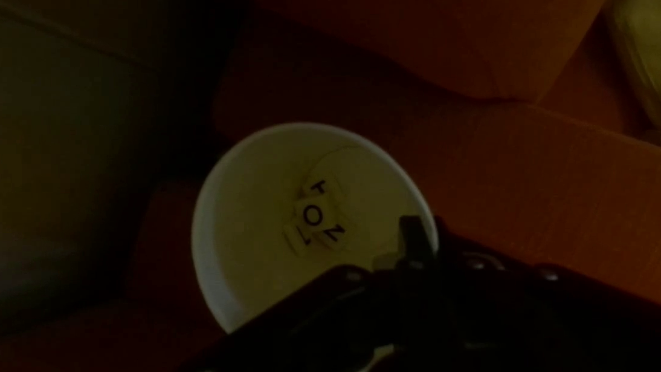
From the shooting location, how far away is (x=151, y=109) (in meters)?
0.313

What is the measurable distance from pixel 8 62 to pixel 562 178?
10.54 inches

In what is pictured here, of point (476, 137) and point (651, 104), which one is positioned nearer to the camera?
point (476, 137)

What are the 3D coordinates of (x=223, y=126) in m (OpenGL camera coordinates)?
(-0.067, 0.037, -0.280)

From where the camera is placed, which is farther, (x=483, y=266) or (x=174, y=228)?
(x=174, y=228)

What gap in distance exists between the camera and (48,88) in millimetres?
225

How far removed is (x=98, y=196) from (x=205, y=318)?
106mm

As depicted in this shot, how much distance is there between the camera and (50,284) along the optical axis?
0.281 metres

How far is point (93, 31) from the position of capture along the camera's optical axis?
24.1cm

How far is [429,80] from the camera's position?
0.228 m

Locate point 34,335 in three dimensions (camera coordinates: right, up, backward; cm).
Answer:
(-15.2, -7.7, -23.1)

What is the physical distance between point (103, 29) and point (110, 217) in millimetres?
129

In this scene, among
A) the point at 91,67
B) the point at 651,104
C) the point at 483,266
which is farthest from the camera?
the point at 651,104

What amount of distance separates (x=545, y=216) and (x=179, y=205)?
21.4 centimetres

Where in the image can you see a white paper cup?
(238,212)

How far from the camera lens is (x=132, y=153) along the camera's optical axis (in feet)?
1.017

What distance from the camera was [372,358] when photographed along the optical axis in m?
0.123

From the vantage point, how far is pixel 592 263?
0.225 meters
